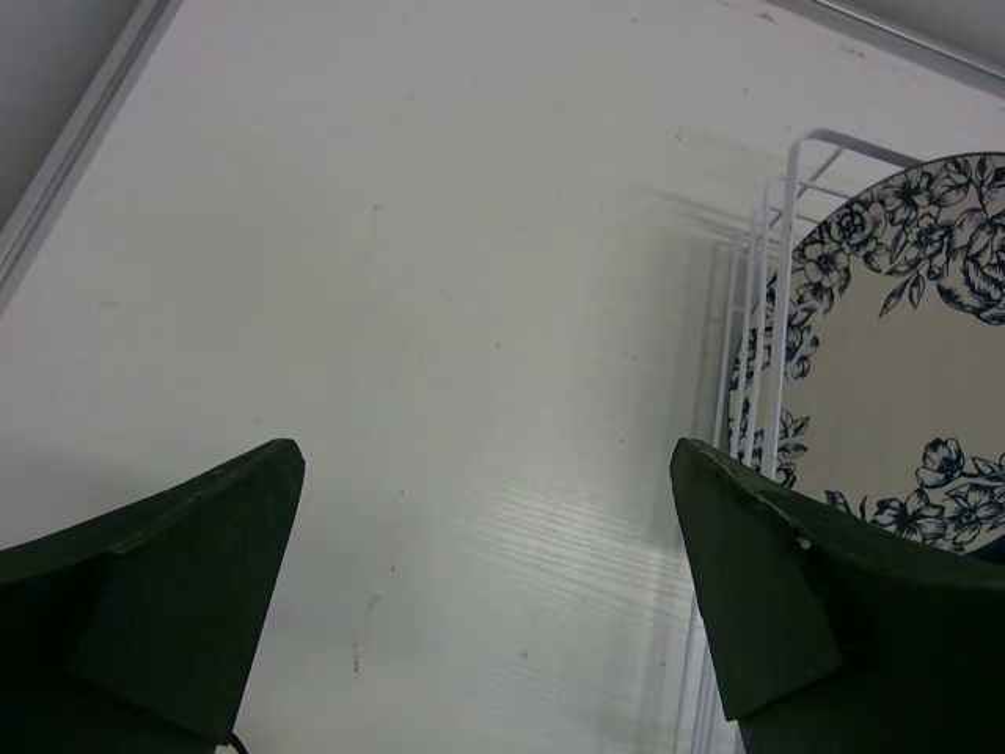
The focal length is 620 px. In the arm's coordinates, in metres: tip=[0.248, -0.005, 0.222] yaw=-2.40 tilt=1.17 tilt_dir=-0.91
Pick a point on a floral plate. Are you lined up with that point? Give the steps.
Floral plate: pixel (891, 435)
Going straight down, the gripper lands at: (431, 516)
Error right in the picture ≈ 0.216 m
Error up in the picture ≈ 0.031 m
Picture right, in the arm's axes = (cos(yaw), sin(yaw)) = (cos(-2.40), sin(-2.40)) = (-0.737, -0.675)
Picture up, in the arm's axes = (-sin(yaw), cos(yaw)) = (0.675, -0.737)
Move = error right * picture right + error up * picture up = 0.216 * (-0.737, -0.675) + 0.031 * (0.675, -0.737) = (-0.138, -0.169) m
Target = tip + move = (0.248, -0.005) + (-0.138, -0.169) = (0.110, -0.174) m
Distance to move = sqrt((-0.138)^2 + (-0.169)^2) = 0.218 m
Lined up (within 0.02 m)? 0.218 >= 0.02, so no
